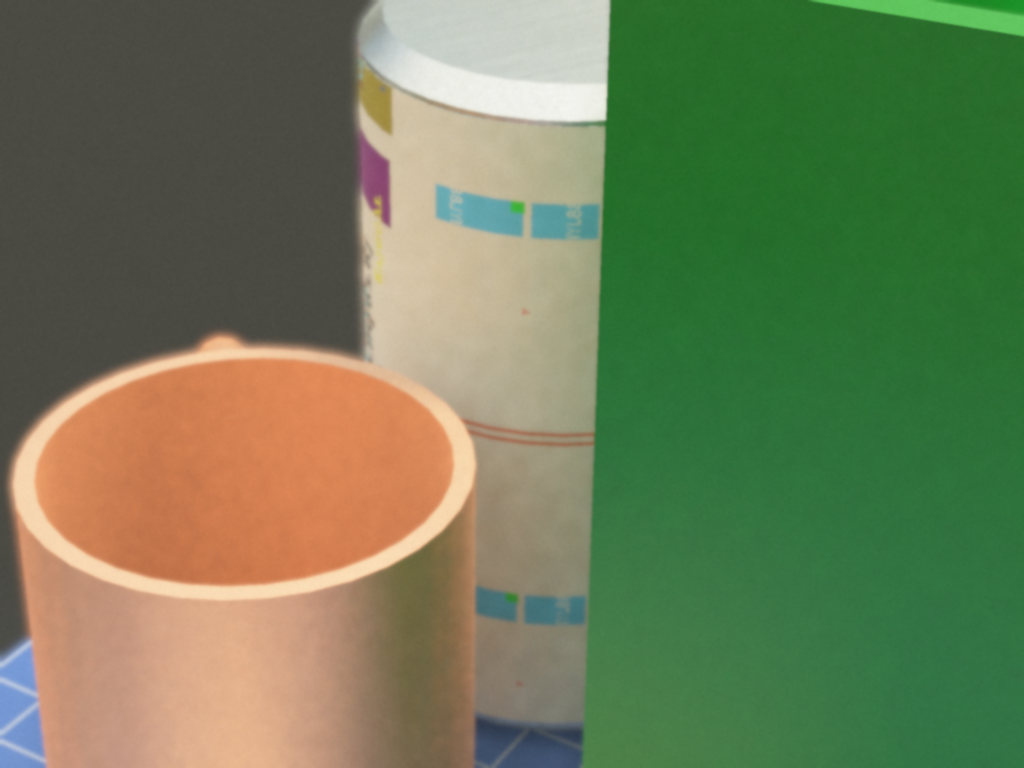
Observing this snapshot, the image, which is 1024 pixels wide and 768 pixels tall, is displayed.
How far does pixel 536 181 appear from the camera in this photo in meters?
0.34

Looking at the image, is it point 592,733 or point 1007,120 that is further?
point 592,733

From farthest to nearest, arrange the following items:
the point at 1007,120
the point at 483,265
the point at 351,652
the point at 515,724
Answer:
the point at 515,724, the point at 483,265, the point at 351,652, the point at 1007,120

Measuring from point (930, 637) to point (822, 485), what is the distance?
0.02m

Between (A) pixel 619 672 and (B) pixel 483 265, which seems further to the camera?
(B) pixel 483 265

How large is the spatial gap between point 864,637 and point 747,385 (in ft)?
0.12

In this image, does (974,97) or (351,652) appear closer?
(974,97)

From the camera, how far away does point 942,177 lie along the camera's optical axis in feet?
0.80

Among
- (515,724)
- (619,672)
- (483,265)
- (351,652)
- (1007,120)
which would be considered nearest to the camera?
(1007,120)

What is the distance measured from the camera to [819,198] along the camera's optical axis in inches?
9.86

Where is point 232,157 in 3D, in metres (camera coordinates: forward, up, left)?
(2.702, 0.265, 0.328)

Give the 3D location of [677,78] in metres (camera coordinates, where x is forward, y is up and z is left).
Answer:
(0.250, 0.033, -0.018)

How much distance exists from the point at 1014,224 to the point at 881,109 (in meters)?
0.02

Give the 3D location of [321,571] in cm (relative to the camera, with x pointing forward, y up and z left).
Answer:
(37.9, -3.1, 3.1)

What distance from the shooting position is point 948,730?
0.28 meters

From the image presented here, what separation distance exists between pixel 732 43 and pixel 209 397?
141 millimetres

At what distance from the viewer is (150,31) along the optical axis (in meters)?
3.03

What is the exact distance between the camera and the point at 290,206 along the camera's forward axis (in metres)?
2.60

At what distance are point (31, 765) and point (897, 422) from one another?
192 mm

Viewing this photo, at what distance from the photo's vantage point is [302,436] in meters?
0.37

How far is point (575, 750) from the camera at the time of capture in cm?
39.8

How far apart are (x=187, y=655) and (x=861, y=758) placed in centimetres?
9.1

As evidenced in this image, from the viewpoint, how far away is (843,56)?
0.24 m
